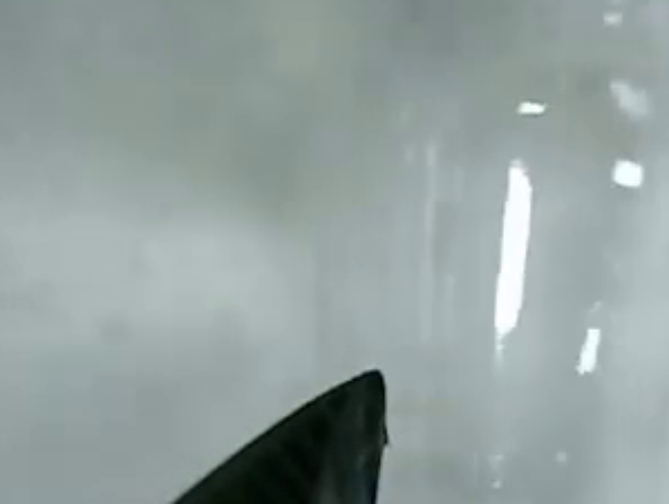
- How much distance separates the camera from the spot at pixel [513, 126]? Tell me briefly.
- Approximately 0.144 m.
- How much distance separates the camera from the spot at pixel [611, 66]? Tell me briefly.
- Approximately 0.140 m.
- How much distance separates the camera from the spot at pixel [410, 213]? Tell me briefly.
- Approximately 0.151 m.
